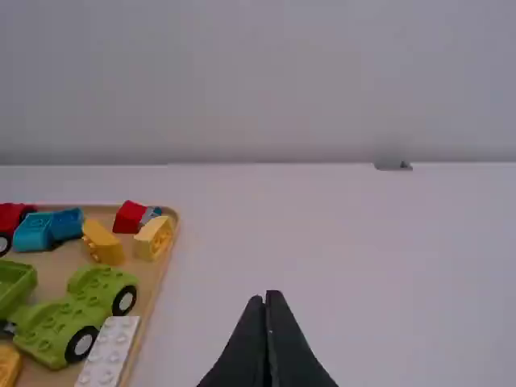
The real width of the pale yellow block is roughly 3.7cm.
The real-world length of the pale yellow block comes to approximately 5.8cm.
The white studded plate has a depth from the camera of 25.9cm.
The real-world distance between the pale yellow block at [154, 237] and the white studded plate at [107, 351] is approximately 12.5cm.
